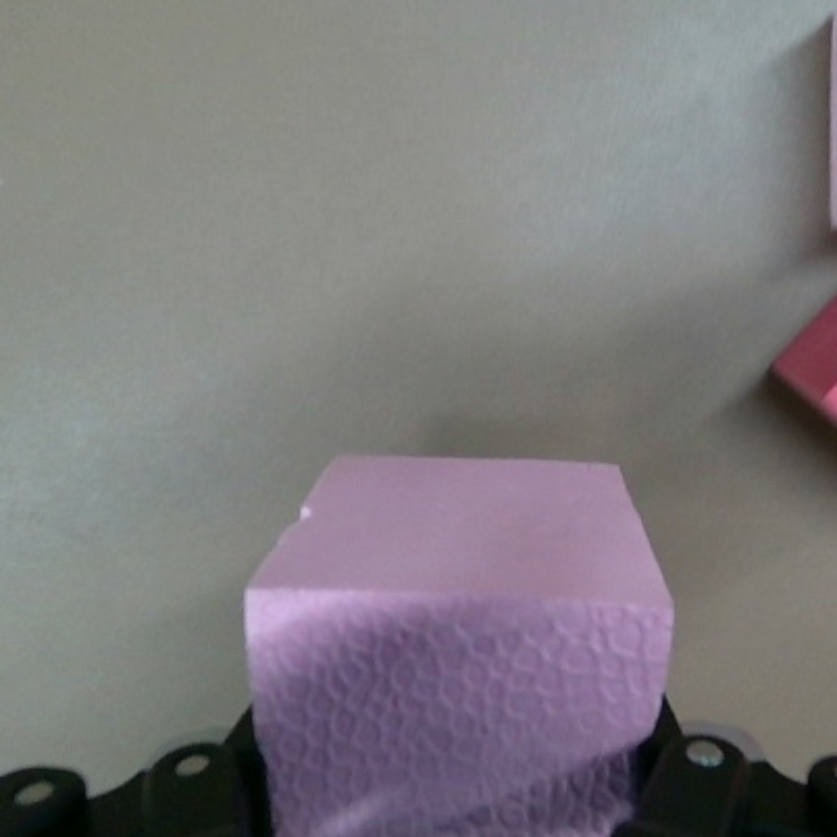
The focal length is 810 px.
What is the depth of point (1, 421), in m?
0.286
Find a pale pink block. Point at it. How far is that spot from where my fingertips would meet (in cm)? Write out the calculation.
Where the fingertips would meet: at (467, 673), depth ~ 16.4 cm
Pale pink block: at (459, 621), depth ~ 11.0 cm
Ahead = object depth - fingertip depth = 11.0 - 16.4 = -5.4 cm
Right of the fingertips ~ 0.2 cm
Down from the fingertips ~ -2.7 cm
Total distance = sqrt(ahead**2 + right**2 + down**2) = sqrt((-5.4)**2 + 0.2**2 + (-2.7)**2) = 6.0 cm
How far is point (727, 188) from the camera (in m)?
0.249
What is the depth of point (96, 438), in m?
0.284
